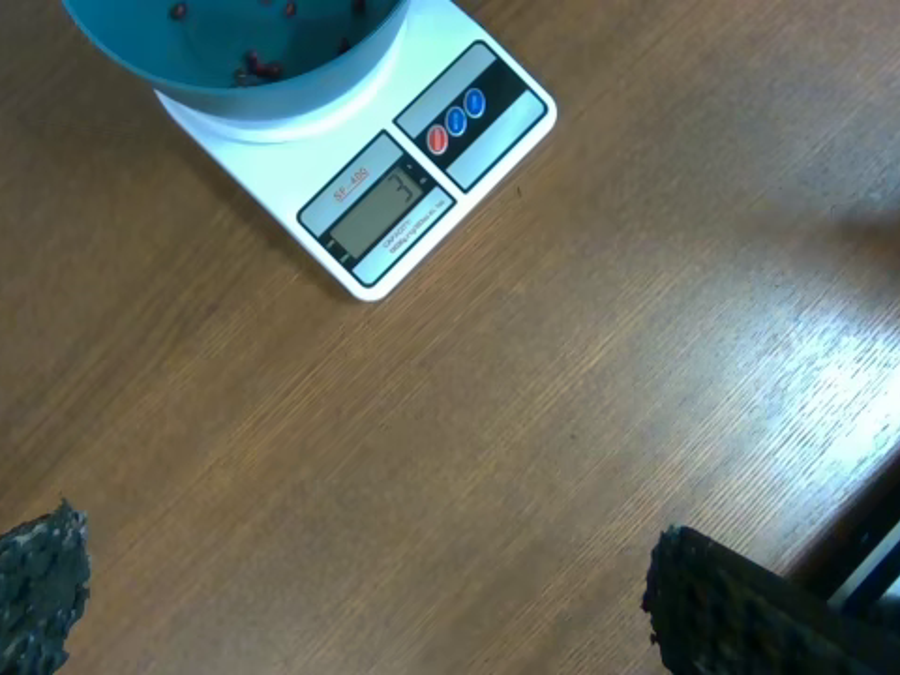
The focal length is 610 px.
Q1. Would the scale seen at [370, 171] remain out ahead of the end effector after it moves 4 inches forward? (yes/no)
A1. Yes

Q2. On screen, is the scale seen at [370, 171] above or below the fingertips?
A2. Above

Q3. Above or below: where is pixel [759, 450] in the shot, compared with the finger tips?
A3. Above

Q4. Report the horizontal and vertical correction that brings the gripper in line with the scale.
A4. 0.2 inches left, 0.4 inches up

